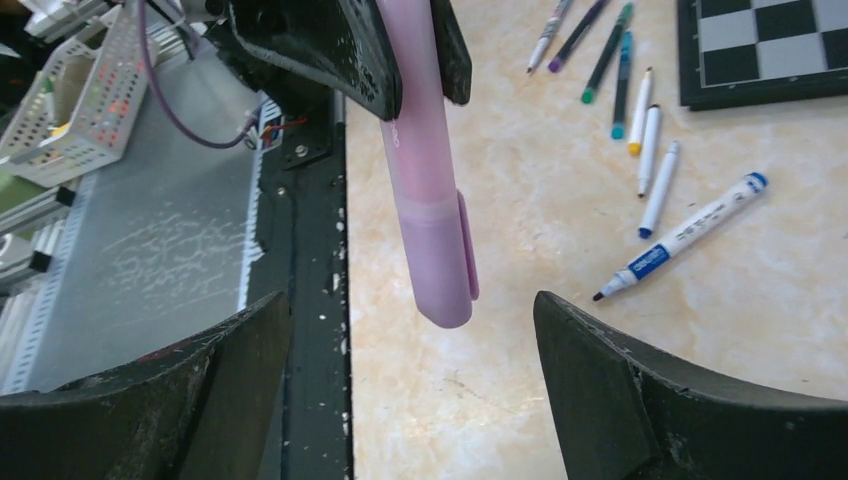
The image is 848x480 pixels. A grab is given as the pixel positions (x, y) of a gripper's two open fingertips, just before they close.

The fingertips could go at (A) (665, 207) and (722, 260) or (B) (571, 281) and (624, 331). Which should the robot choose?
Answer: A

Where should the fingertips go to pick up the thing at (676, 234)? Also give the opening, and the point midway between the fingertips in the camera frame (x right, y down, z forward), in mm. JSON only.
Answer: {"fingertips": [[670, 219], [695, 258]], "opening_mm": 34, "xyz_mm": [182, -3, 302]}

